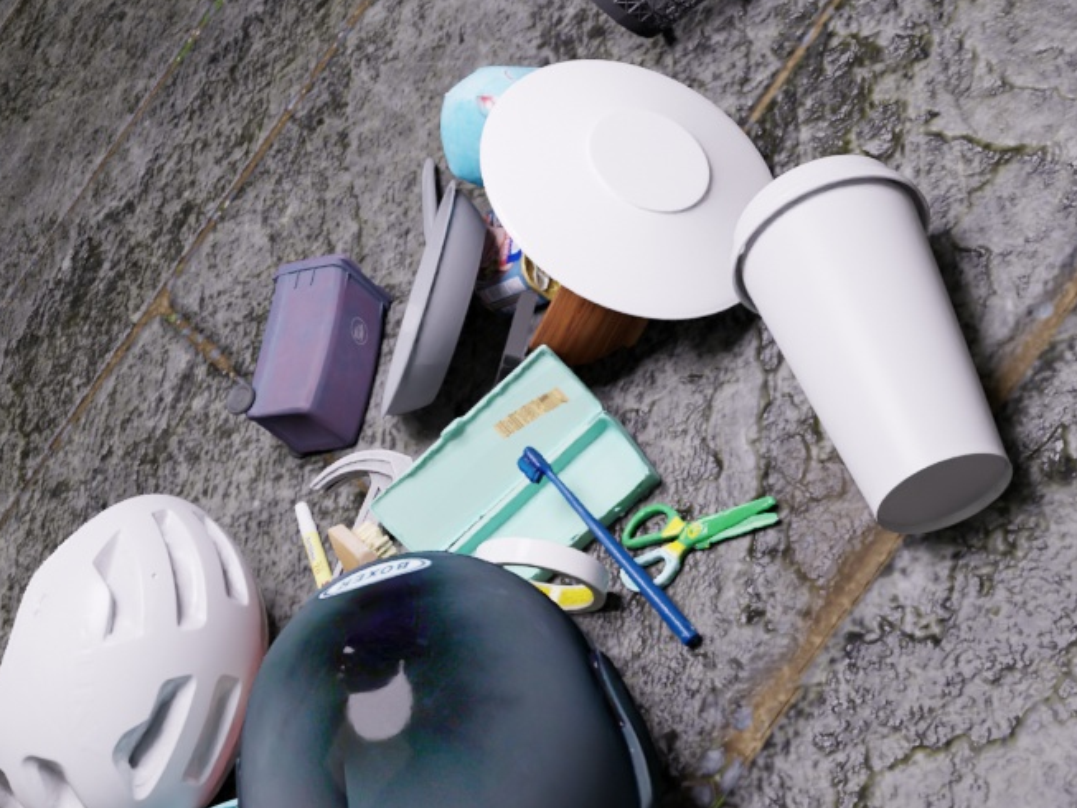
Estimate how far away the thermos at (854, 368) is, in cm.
92.8
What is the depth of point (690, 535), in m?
1.012
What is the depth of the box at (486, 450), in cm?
110.8
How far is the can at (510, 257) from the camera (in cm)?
124.5
